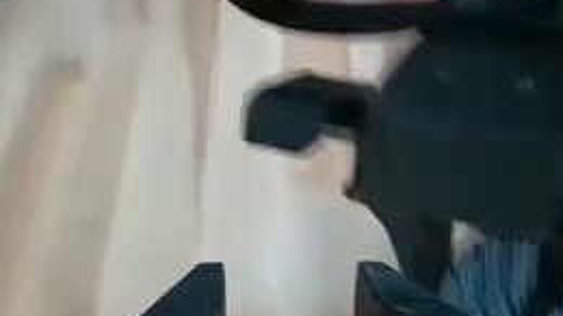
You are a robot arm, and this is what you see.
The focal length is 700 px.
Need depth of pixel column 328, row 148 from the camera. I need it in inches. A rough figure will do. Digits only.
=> 15
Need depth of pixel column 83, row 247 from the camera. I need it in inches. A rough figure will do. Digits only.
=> 14
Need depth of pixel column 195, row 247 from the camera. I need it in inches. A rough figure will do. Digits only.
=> 14
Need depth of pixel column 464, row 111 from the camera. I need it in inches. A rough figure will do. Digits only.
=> 7
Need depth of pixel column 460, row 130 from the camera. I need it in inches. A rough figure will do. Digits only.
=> 7
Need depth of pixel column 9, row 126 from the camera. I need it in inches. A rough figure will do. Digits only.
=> 17
